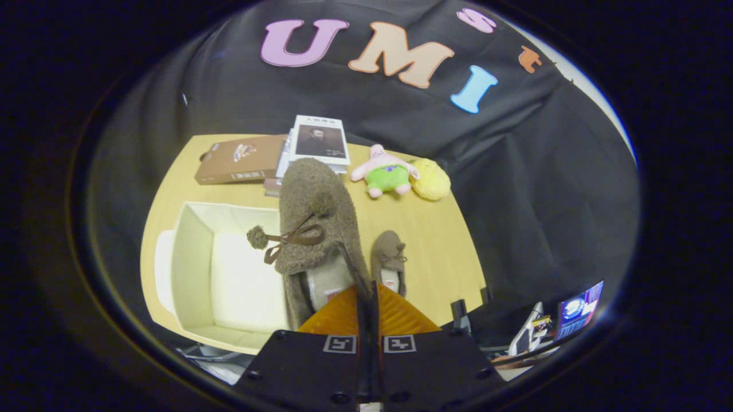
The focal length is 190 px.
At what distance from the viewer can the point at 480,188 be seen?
41.52 inches

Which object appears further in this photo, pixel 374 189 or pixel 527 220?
pixel 527 220

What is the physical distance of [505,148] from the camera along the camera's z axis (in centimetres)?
86.2

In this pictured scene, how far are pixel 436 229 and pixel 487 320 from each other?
90.0 cm

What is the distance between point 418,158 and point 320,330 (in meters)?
0.964

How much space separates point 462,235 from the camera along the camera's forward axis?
685 mm

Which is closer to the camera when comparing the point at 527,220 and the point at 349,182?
the point at 349,182

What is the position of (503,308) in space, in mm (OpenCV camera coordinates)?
(804, 657, 775)

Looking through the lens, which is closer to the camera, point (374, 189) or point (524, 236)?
point (374, 189)

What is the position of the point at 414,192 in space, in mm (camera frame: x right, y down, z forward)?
(171, -93, 708)

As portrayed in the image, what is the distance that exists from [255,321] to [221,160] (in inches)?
19.77

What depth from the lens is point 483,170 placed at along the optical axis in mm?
1024

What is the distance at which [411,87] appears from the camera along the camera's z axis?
61.1 cm

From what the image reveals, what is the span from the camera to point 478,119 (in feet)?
2.460

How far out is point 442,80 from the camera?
0.566 meters

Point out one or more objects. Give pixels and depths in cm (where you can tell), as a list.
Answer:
- fuzzy brown shoe (318,218)
- pompom lace (274,238)
- pink toy (385,171): 56.3 cm
- yellow toy (430,178): 65.3 cm
- book (318,141): 51.2 cm
- brown carton (237,163): 41.3 cm

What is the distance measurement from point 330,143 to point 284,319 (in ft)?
1.798

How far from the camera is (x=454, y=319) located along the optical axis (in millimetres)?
451
